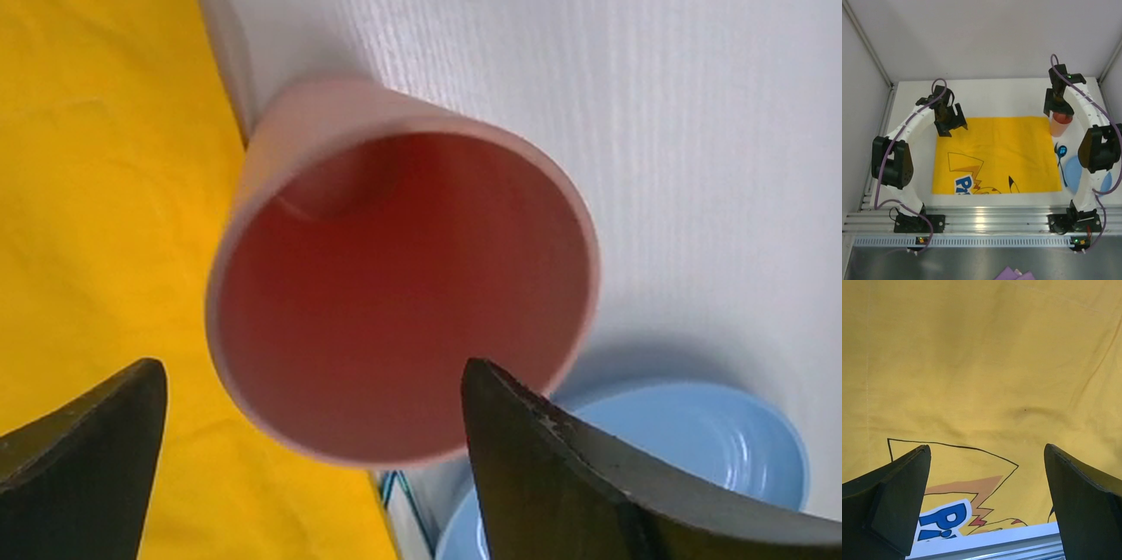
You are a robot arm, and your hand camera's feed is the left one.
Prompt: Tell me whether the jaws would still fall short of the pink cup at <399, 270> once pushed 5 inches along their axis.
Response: No.

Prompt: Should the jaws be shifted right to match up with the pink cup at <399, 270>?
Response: Yes.

